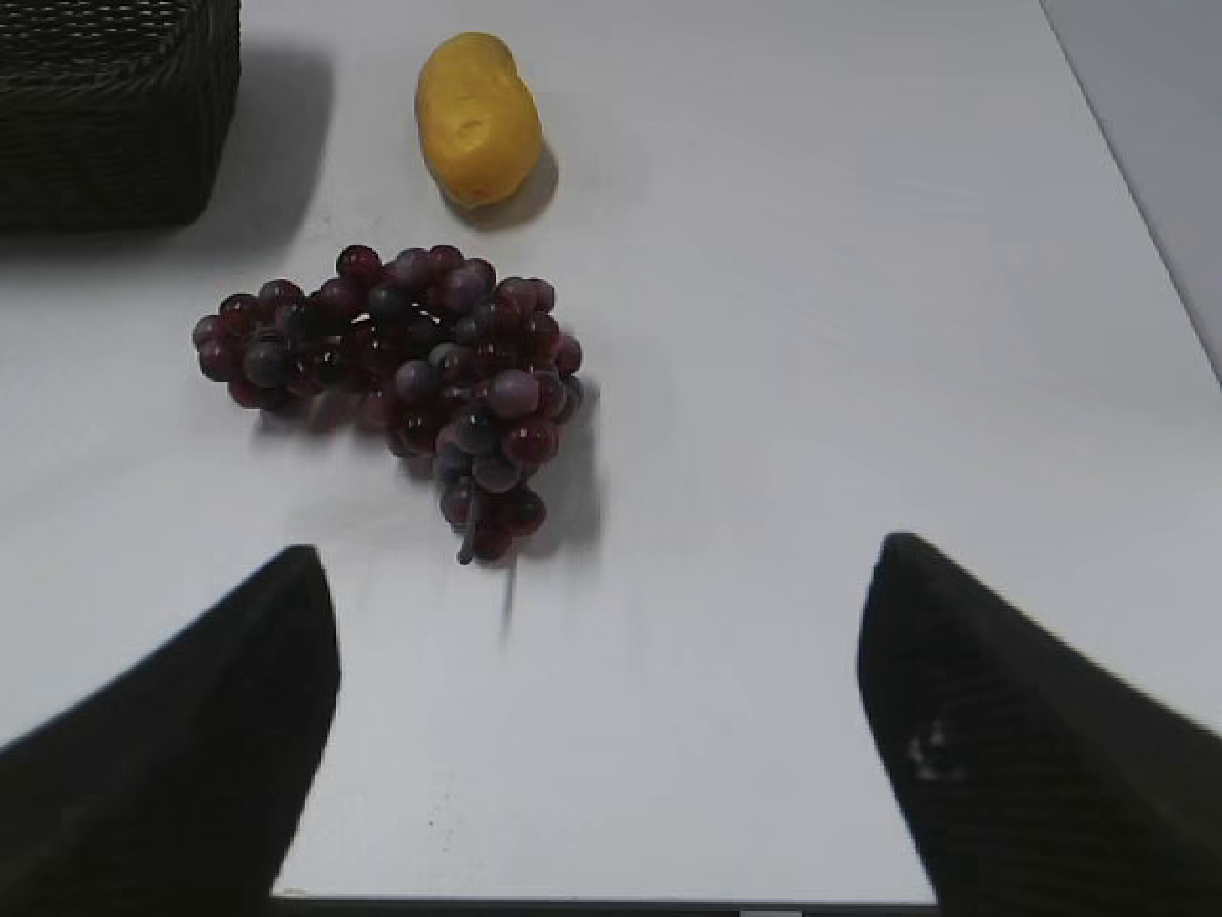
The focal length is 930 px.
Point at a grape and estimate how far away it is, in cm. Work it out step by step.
Location: (516, 390)
Edge pixels: (487, 394), (539, 394)
Apparent size = 539 - 487 = 52 px
Physical size: about 1.8 cm
Depth = focal length * physical size / apparent size = 930 * 1.8 / 52 = 32.2 cm
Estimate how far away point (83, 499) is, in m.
0.383
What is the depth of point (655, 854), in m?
0.305
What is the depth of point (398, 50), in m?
0.559
